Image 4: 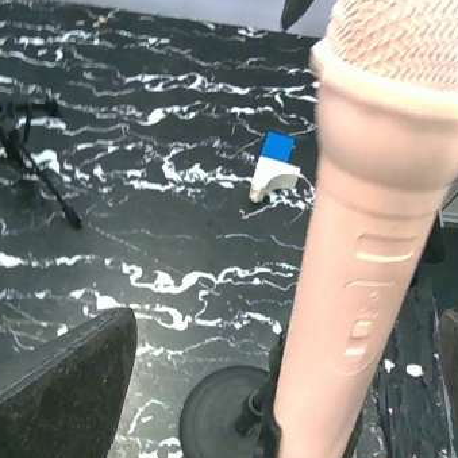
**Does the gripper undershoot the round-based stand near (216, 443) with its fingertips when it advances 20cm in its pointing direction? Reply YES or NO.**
NO

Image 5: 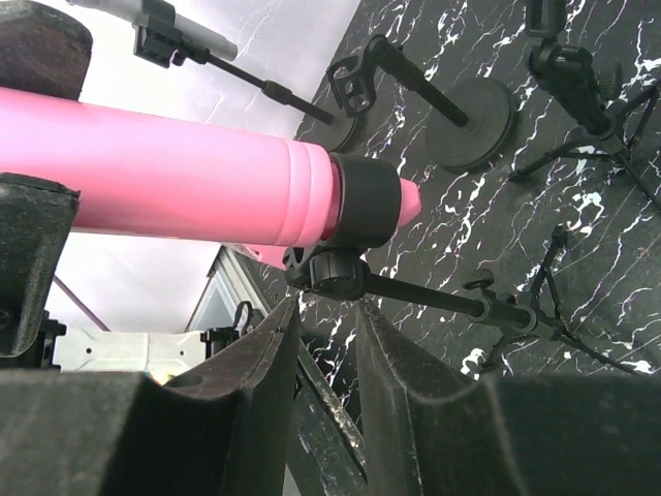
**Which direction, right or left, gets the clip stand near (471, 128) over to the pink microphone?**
left

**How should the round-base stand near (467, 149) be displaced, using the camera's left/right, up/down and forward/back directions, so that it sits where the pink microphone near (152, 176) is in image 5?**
left 20.1cm, down 10.2cm, back 37.6cm

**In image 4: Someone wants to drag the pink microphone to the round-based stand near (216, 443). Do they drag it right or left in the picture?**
left

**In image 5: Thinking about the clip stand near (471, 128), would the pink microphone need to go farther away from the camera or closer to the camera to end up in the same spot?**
farther

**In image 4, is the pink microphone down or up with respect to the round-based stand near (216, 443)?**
up

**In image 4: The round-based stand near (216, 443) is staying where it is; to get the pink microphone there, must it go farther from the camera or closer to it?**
farther

